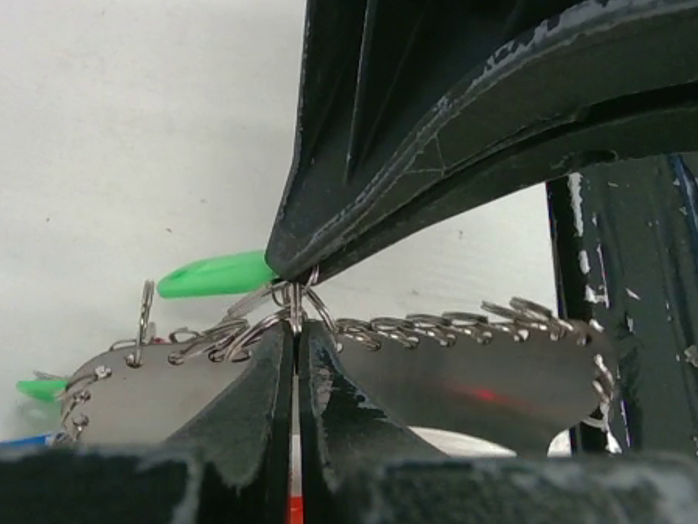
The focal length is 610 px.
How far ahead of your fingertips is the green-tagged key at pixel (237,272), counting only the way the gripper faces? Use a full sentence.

The fingertips would draw level with the green-tagged key at pixel (237,272) after a forward move of 21 millimeters.

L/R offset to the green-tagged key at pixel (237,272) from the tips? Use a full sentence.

The off-center distance of the green-tagged key at pixel (237,272) from the gripper centerline is 16 millimeters to the left.

